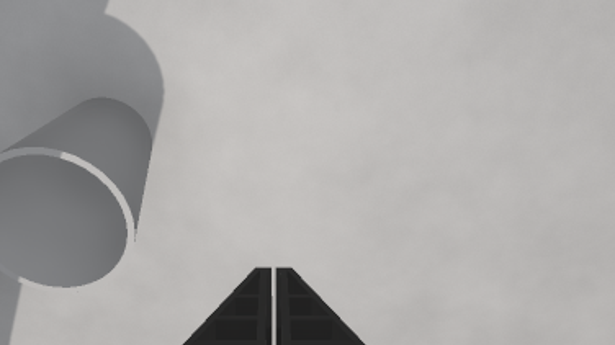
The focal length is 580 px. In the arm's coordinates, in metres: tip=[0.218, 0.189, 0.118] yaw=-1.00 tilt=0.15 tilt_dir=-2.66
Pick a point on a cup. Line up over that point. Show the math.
Cup: at (62, 201)
Going straight down, the gripper lands at: (277, 72)
Offset right in the image: about -0.107 m
Offset up in the image: about -0.056 m
Image right, in the arm's axes = (cos(yaw), sin(yaw)) = (cos(-1.00), sin(-1.00)) = (0.540, -0.841)
Image up, in the arm's axes = (-sin(yaw), cos(yaw)) = (0.841, 0.540)
Move = offset right * image right + offset up * image up = -0.107 * (0.540, -0.841) + (-0.056) * (0.841, 0.540) = (-0.105, 0.060) m
Target = tip + move = (0.218, 0.189) + (-0.105, 0.060) = (0.113, 0.249) m
Distance to move = sqrt((-0.105)^2 + 0.060^2) = 0.121 m
Lined up already (within 0.02 m)? 0.121 >= 0.02, so no
